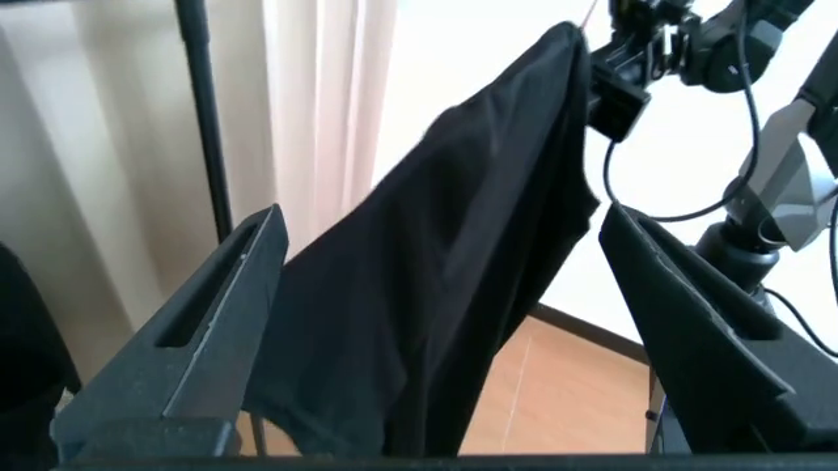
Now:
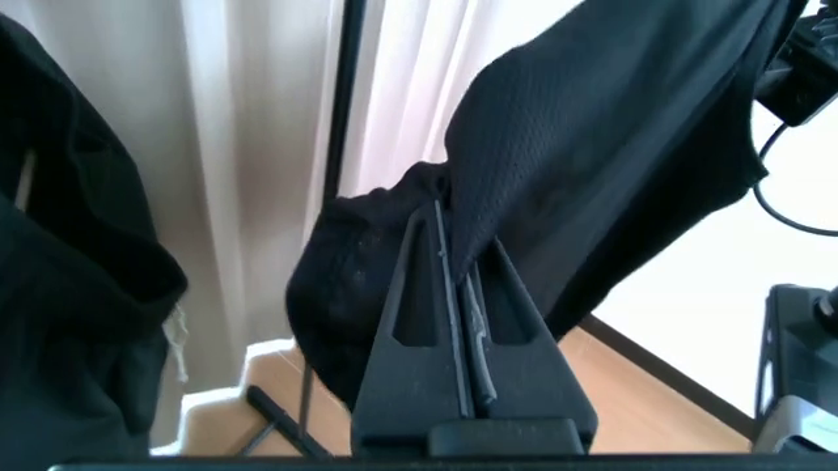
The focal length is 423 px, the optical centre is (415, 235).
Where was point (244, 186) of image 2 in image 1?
[151, 251]
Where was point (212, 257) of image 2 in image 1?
[131, 329]
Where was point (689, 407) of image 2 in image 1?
[635, 368]
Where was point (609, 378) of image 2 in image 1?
[560, 358]
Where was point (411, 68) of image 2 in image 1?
[307, 104]
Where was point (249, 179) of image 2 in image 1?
[155, 243]
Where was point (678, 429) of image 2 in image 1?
[629, 391]
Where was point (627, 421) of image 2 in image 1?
[583, 395]
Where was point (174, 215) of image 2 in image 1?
[76, 296]
